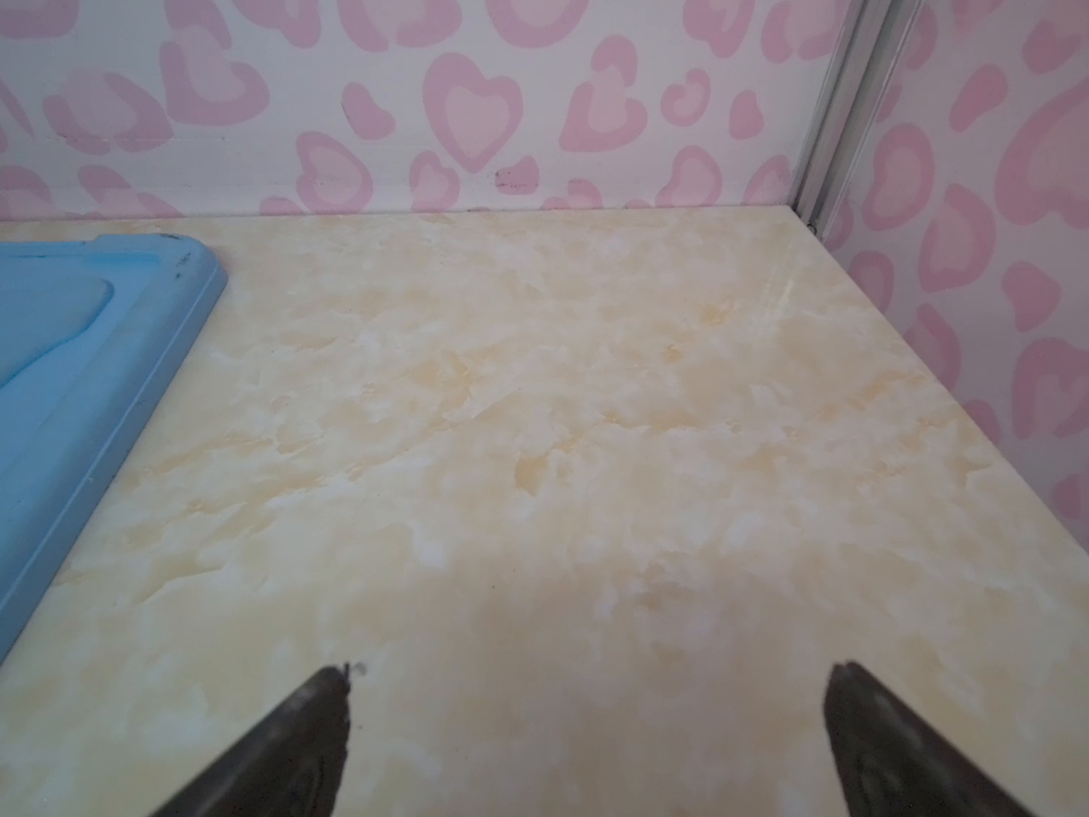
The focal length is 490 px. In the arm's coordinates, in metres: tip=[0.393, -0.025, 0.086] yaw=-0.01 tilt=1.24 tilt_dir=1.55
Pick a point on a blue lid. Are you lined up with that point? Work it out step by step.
Blue lid: at (6, 398)
Where the gripper would land, going straight down: (573, 780)
Error right in the picture ≈ -0.258 m
Error up in the picture ≈ 0.131 m
Picture right, in the arm's axes = (cos(yaw), sin(yaw)) = (cos(-0.01), sin(-0.01)) = (1.000, -0.010)
Picture up, in the arm's axes = (-sin(yaw), cos(yaw)) = (0.010, 1.000)
Move = error right × picture right + error up × picture up = -0.258 × (1.000, -0.010) + 0.131 × (0.010, 1.000) = (-0.257, 0.134) m
Goal = tip + move = (0.393, -0.025) + (-0.257, 0.134) = (0.136, 0.109) m
Length of the move = √((-0.257)² + 0.134²) = 0.290 m
Lined up (within 0.02 m)? 0.290 ≥ 0.02, so no
